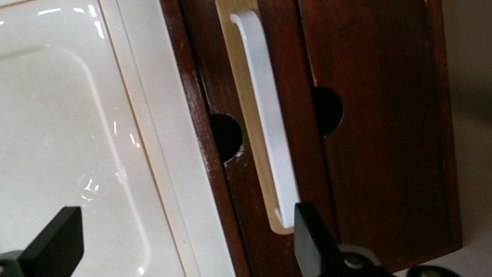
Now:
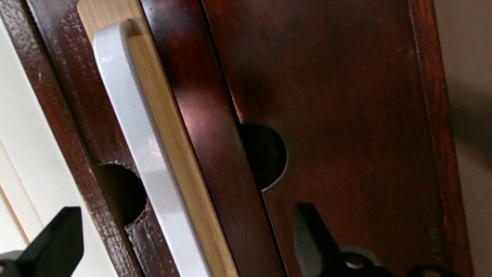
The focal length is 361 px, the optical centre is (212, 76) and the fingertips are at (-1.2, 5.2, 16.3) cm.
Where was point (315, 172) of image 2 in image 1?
[360, 124]
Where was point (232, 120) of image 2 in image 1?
[308, 84]
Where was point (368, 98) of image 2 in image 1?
[398, 74]
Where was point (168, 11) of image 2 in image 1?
[274, 6]
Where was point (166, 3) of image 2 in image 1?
[273, 0]
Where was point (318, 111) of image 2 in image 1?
[366, 80]
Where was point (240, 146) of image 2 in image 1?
[311, 104]
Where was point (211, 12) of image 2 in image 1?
[303, 8]
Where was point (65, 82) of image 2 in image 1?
[197, 51]
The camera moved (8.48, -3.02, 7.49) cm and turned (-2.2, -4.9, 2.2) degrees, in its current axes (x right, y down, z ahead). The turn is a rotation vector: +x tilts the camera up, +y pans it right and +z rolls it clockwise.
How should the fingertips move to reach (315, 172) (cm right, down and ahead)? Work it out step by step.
Same point in image 1: (360, 124)
Lens distortion: small
Without the rotation = (360, 124) rotated by (2.2, 4.9, -2.2) degrees = (398, 105)
Shift in x = 398 − 315 = 83 px
Pixels from centre = 398 − 212 = 186 px
Depth = (focal length × move right − pixels from centre × move ahead) ÷ shift = (361 × 8.48 − 186 × 7.49) ÷ 83 = (3061.28 − 1393.14) ÷ 83 = 1668.14 ÷ 83 = 20.1 cm
Right of the camera = (x − centre x) × depth ÷ focal length = (315 − 212) × 20.1 ÷ 361 = 5.7 cm
Down from the camera = (y − centre y) × depth ÷ focal length = (172 − 76) × 20.1 ÷ 361 = 5.3 cm
From the fingertips = (right, down, depth) − fingertips = (5.7, 5.3, 20.1) − (-1.2, 5.2, 16.3) = (6.9, 0.1, 3.8) cm
Between the fingers? no
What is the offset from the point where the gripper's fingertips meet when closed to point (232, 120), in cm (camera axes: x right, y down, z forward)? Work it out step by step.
Same point in image 1: (308, 84)
Lens distortion: small
Without the rotation = (308, 84) rotated by (2.2, 4.9, -2.2) degrees = (342, 66)
Shift in x = 342 − 232 = 110 px
Pixels from centre = 342 − 212 = 130 px
Depth = (focal length × move right − pixels from centre × move ahead) ÷ shift = (361 × 8.48 − 130 × 7.49) ÷ 110 = (3061.28 − 973.7) ÷ 110 = 2087.58 ÷ 110 = 19.0 cm
Right of the camera = (x − centre x) × depth ÷ focal length = (232 − 212) × 19.0 ÷ 361 = 1.1 cm
Down from the camera = (y − centre y) × depth ÷ focal length = (120 − 76) × 19.0 ÷ 361 = 2.3 cm
From the fingertips = (right, down, depth) − fingertips = (1.1, 2.3, 19.0) − (-1.2, 5.2, 16.3) = (2.3, -2.9, 2.7) cm
Between the fingers? no
